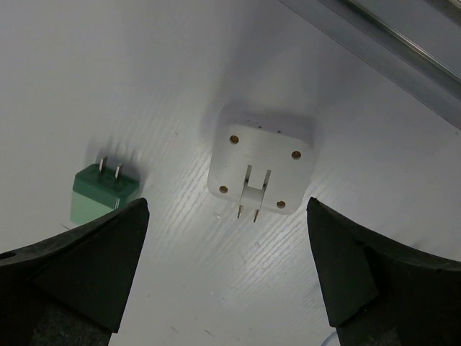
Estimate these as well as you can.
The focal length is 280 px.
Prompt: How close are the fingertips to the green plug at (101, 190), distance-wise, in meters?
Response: I'd put it at 0.10 meters.

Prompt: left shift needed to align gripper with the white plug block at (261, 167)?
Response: no

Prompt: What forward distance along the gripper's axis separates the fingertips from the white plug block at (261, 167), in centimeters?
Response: That'd be 4 centimeters.

